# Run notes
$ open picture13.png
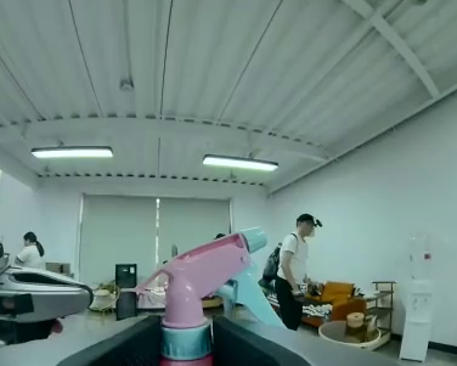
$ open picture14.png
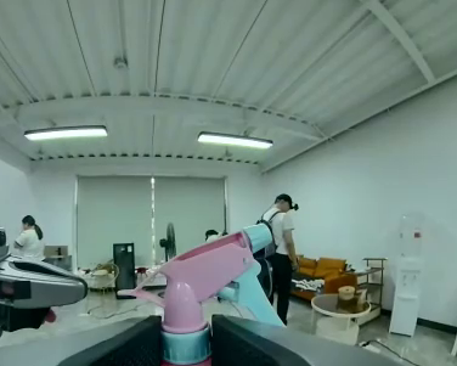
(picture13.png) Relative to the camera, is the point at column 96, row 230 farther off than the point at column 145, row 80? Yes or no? Yes
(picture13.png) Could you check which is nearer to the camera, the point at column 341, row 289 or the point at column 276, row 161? The point at column 341, row 289
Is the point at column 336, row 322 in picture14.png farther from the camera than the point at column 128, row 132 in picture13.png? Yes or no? No
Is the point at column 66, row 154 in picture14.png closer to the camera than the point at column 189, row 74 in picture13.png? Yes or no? No
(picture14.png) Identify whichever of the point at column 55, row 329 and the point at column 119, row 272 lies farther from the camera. The point at column 119, row 272
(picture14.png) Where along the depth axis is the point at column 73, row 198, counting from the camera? Roughly 294 cm
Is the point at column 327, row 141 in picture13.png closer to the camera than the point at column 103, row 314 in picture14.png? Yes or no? No
